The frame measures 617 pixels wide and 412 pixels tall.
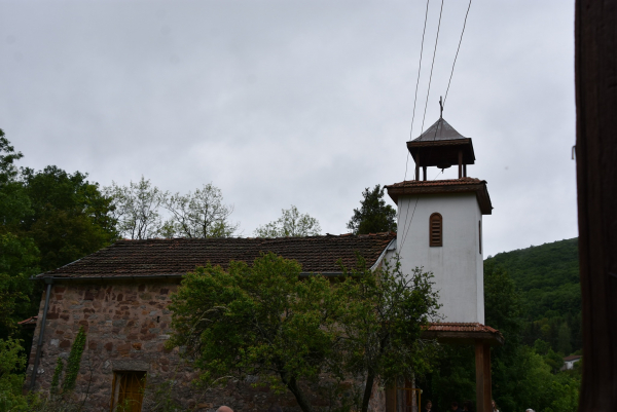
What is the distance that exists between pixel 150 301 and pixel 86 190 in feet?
77.6

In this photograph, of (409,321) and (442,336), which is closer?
(409,321)

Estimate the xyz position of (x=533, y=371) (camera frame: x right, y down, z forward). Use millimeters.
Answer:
(10704, 7887, 24406)

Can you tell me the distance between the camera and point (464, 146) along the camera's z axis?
571 inches

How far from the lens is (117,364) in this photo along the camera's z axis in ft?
39.4

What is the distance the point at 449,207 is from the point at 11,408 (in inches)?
415

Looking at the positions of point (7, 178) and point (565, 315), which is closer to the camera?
point (7, 178)

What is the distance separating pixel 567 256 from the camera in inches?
2131

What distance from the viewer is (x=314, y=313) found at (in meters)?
8.60

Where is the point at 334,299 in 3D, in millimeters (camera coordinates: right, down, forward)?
(457, 1630, 8922)

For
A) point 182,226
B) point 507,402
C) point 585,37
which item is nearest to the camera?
point 585,37

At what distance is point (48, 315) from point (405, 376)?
9077 millimetres

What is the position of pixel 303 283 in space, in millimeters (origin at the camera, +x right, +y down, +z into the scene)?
(-84, 1403, 9320)

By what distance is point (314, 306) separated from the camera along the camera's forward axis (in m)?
8.80

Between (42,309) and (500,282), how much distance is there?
1935 centimetres

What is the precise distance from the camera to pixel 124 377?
12.2m

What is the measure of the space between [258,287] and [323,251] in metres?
4.16

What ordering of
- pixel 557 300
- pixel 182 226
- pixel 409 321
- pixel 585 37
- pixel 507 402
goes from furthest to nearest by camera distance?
pixel 557 300 → pixel 182 226 → pixel 507 402 → pixel 409 321 → pixel 585 37

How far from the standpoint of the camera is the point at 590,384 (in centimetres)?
123

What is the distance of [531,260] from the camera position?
5647 cm

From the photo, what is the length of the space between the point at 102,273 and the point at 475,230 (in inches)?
375

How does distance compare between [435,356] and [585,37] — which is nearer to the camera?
[585,37]

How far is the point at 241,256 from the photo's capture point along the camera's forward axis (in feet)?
44.6
